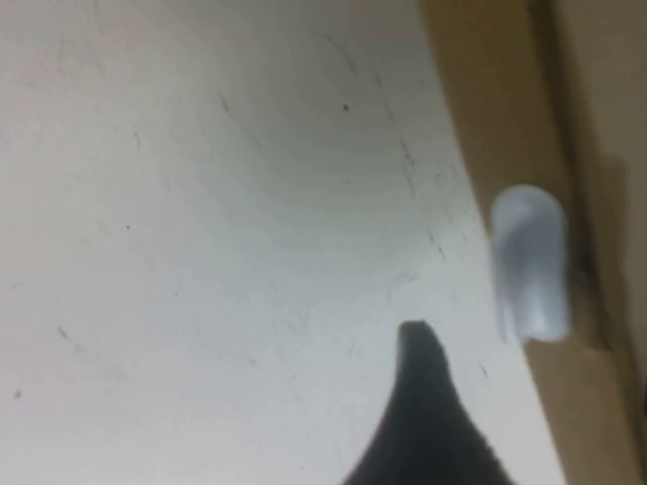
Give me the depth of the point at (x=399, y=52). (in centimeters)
32.3 cm
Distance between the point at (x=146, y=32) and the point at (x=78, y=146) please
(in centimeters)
5.4 cm
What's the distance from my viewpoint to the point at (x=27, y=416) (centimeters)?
21.7 cm
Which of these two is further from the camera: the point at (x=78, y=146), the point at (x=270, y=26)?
The point at (x=270, y=26)
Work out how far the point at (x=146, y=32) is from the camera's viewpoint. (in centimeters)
24.2 cm
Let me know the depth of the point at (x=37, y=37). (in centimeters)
21.9 cm
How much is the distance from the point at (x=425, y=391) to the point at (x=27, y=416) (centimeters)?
18.0 cm
